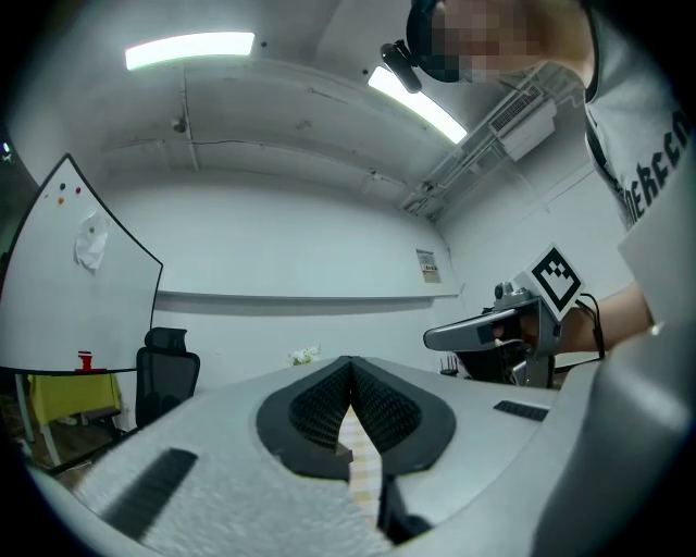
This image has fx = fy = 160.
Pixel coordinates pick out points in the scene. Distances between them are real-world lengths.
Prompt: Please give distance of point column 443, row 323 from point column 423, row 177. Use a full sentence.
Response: The direct distance between point column 443, row 323 and point column 423, row 177 works out to 2.34 metres.

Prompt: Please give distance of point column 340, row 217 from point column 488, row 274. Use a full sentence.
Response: The direct distance between point column 340, row 217 and point column 488, row 274 works out to 2.35 metres.

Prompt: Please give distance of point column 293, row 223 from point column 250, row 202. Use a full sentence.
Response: The direct distance between point column 293, row 223 and point column 250, row 202 works out to 0.56 metres.

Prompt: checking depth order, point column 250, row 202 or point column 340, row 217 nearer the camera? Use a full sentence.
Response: Of point column 250, row 202 and point column 340, row 217, the lower depth value goes to point column 250, row 202.

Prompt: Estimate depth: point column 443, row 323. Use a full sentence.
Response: From the viewpoint of this photo, point column 443, row 323 is 2.19 metres away.

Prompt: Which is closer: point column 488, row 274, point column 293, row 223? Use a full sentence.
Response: Checking point column 488, row 274 against point column 293, row 223, the one with less depth is point column 293, row 223.

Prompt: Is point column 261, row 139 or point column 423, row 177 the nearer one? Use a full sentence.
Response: In the comparison between point column 261, row 139 and point column 423, row 177, the closer to the camera is point column 261, row 139.

